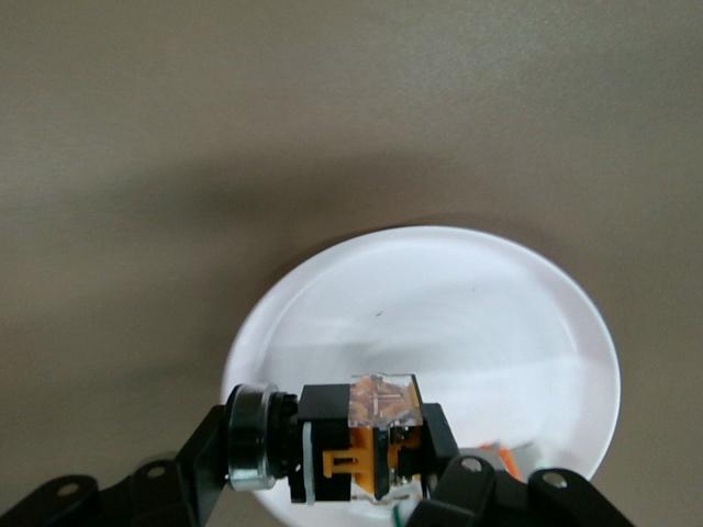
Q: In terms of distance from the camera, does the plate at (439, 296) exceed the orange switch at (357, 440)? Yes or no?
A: Yes.
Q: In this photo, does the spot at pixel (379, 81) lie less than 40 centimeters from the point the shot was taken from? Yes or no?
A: Yes.
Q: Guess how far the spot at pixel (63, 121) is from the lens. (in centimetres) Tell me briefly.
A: Estimated at 18.4 centimeters.
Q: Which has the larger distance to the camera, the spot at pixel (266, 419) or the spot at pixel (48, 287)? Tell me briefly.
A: The spot at pixel (48, 287), I'd say.
